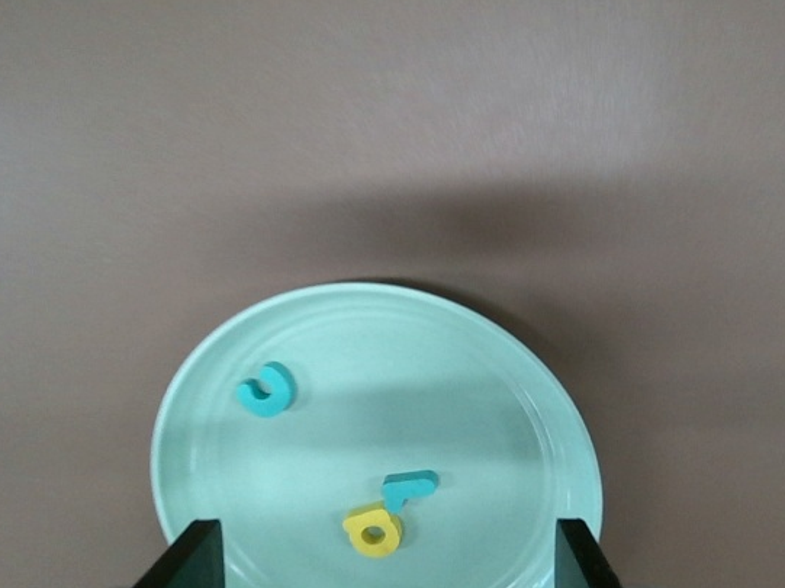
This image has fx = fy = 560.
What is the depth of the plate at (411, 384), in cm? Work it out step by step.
True size ~ 19.2 cm
Edges: (153, 471), (598, 471)
Apparent size = 598 - 153 = 445 px
Depth = focal length * true size / apparent size = 560 * 19.2 / 445 = 24.2 cm
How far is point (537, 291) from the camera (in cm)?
23.4
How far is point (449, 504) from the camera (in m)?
0.259
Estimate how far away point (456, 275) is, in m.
0.236
